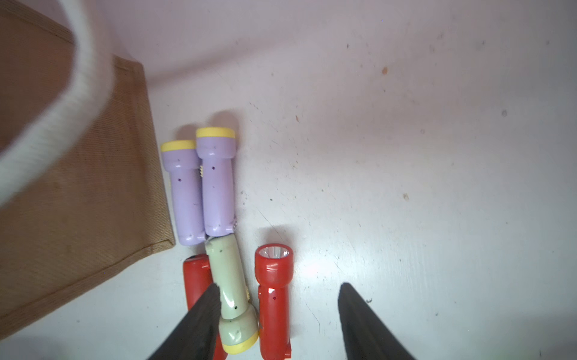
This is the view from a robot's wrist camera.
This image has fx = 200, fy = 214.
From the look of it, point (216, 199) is 23.8 cm from the camera.
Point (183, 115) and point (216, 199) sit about 13.1 cm from each other.
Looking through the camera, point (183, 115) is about 28.4 cm away.
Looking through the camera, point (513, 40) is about 21.4 cm away.
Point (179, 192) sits 24.4 cm from the camera.
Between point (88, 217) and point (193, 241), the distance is 10.3 cm.
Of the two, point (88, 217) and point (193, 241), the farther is point (193, 241).
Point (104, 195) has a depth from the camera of 21.3 cm.
